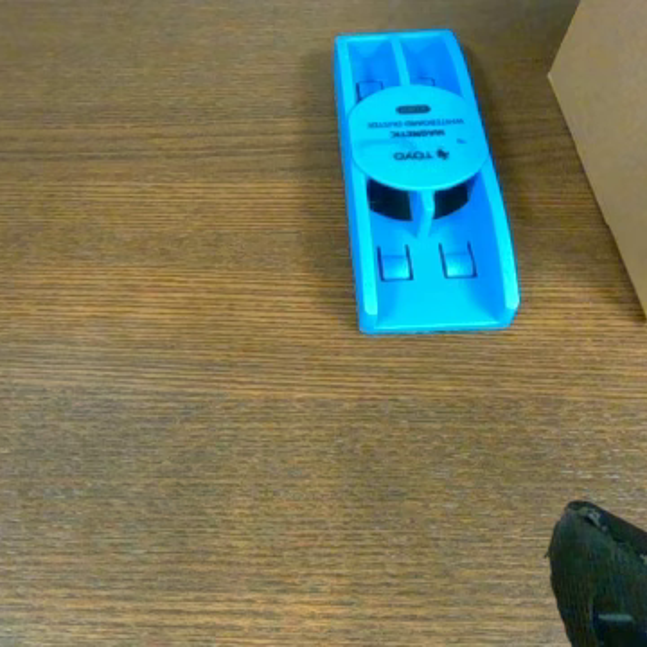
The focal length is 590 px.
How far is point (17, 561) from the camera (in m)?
0.175
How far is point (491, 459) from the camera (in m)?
0.184
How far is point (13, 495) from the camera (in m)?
0.184
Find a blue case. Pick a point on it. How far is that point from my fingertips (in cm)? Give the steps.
Where the fingertips would meet: at (268, 531), depth ~ 9.5 cm
Blue case: at (435, 266), depth ~ 20.6 cm
Forward = object depth - fingertip depth = 20.6 - 9.5 = 11.1 cm
Right of the fingertips ~ 5.8 cm
Down from the fingertips ~ -5.4 cm
Distance = sqrt(forward**2 + right**2 + down**2) = sqrt(11.1**2 + 5.8**2 + (-5.4)**2) = 13.6 cm
